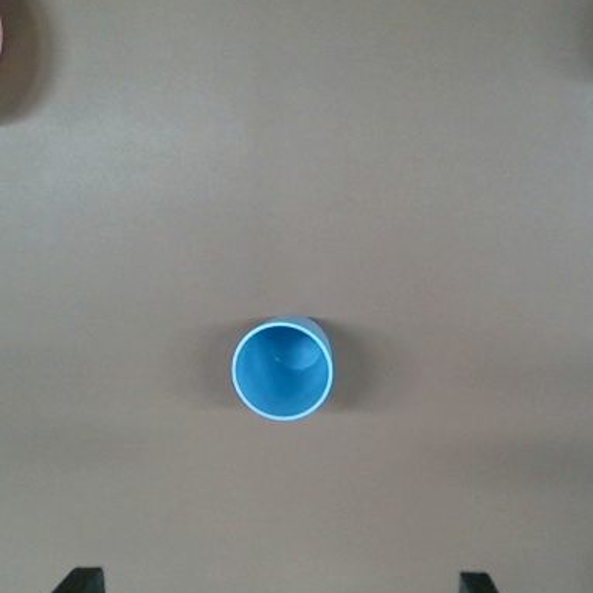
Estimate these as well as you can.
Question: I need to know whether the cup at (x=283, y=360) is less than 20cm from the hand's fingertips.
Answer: no

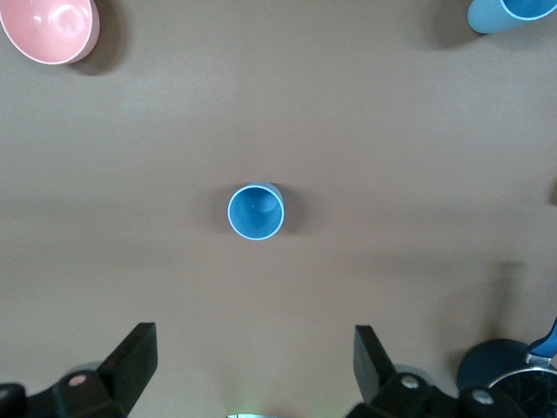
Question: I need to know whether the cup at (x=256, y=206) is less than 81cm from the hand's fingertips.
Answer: yes

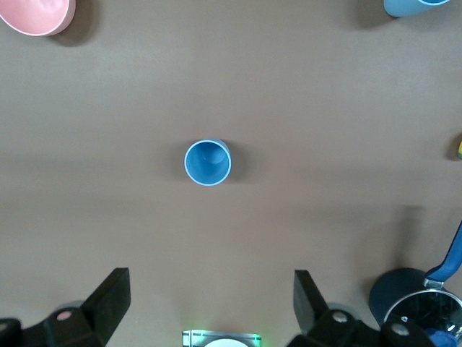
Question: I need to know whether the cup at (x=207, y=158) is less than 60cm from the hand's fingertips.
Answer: yes

